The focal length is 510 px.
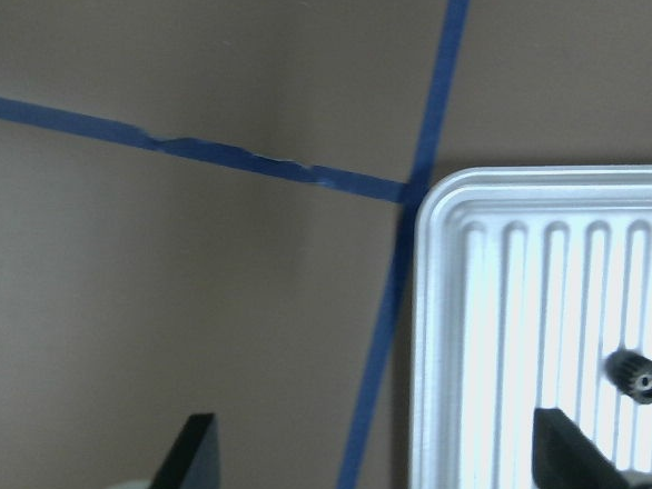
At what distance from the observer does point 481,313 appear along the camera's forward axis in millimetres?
248

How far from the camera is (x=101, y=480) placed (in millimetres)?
261

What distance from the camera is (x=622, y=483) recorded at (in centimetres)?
11.0

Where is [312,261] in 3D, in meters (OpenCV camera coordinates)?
(-0.007, 0.008, 0.248)

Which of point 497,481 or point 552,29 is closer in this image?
point 552,29

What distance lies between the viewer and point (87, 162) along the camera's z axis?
0.243 metres

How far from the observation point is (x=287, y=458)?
259 millimetres

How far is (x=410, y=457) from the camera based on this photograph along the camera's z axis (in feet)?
0.843

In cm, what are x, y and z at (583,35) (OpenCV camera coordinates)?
(12.0, -9.8, 23.5)

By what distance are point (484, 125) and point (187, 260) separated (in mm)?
155

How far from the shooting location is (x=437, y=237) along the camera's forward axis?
0.242 m

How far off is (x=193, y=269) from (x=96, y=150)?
0.072 m

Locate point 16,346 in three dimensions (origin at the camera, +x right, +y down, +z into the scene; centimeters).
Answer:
(-15.1, 4.9, 25.4)

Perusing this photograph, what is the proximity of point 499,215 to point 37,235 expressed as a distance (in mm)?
220

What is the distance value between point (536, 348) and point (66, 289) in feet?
0.754

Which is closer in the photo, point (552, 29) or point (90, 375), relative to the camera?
point (552, 29)

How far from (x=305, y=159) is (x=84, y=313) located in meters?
0.130

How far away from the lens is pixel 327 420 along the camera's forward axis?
0.842ft

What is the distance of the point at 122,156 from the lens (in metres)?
0.243

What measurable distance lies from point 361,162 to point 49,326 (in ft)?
0.557
